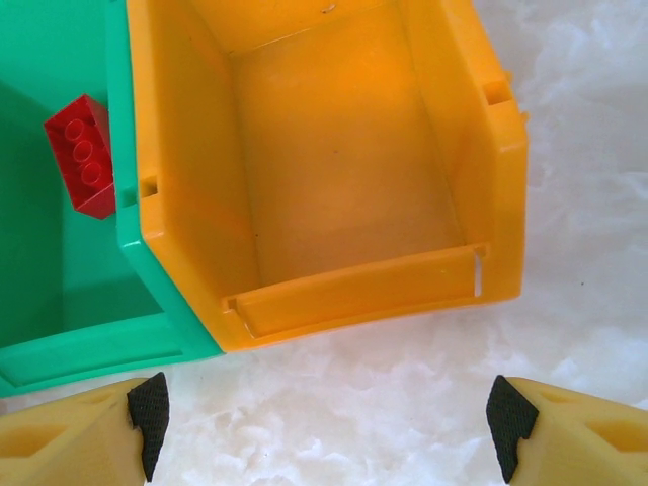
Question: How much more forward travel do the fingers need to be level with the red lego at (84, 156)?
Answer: 15.5 centimetres

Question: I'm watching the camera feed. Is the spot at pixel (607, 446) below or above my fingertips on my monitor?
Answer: Below

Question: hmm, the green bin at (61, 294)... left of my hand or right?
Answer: Left

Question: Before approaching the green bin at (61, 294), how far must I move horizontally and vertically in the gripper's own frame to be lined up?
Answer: 15.1 centimetres left and 5.0 centimetres down

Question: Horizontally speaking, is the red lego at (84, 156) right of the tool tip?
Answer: Nope

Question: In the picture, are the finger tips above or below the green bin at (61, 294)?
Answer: Below

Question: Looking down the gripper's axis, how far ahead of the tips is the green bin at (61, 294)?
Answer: 12.4 centimetres

